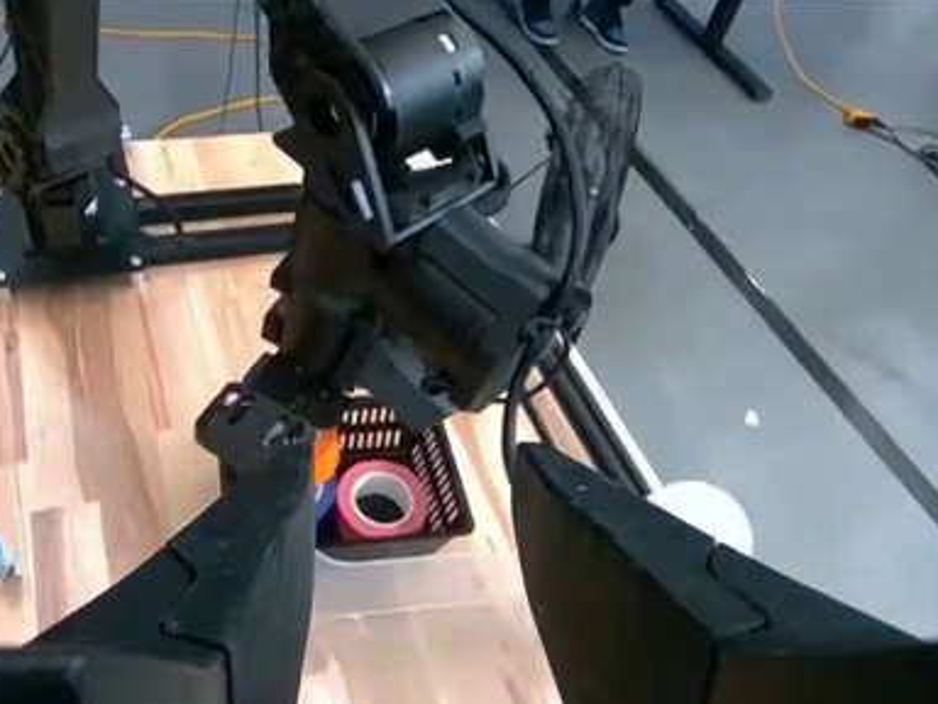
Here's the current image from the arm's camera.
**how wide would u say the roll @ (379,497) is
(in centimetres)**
6.1cm

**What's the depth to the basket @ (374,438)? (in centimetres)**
57.8cm

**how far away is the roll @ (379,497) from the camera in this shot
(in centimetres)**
54.6cm

